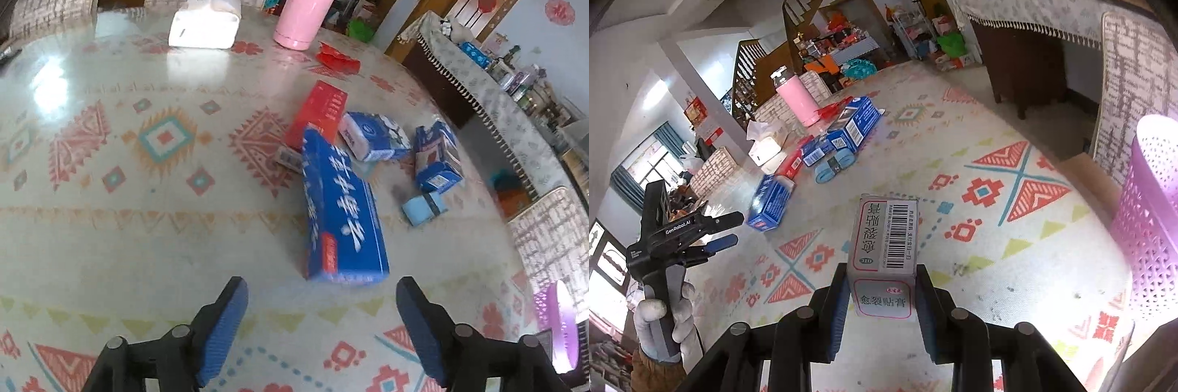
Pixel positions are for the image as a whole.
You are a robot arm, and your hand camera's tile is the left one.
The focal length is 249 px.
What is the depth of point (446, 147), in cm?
25.4
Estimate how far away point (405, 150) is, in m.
0.26
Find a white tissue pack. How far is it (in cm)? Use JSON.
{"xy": [205, 24], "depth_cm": 23.0}
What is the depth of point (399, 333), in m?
0.17
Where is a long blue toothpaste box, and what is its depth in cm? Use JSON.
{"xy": [345, 212], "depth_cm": 15.5}
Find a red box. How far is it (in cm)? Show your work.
Location: (320, 113)
Opposite edges: (298, 109), (337, 130)
Size in the image = sqrt((337 - 298)**2 + (130 - 109)**2) = 44 px
Real size ~ 4.1 cm
Depth = focal length * real size / size in the image = 249 * 4.1 / 44 = 23.2 cm
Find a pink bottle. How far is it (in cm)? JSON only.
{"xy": [310, 6], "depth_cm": 27.9}
